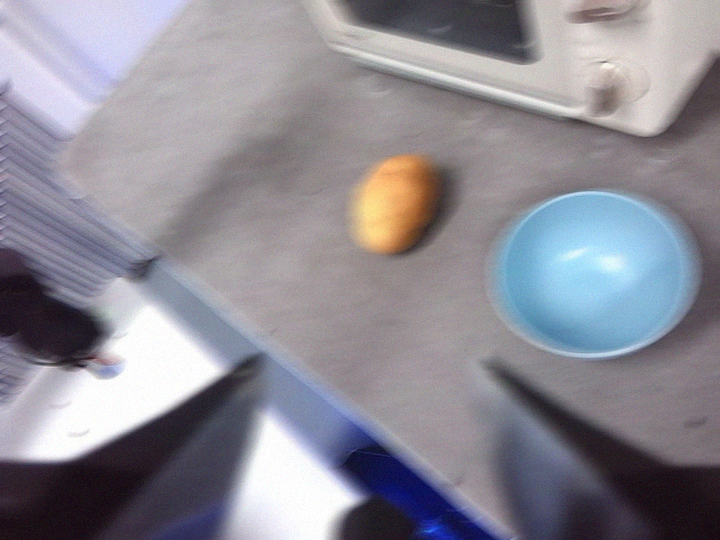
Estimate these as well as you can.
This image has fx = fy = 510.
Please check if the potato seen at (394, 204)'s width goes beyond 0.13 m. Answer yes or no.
no
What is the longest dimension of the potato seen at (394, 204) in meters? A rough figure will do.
Approximately 0.09 m.
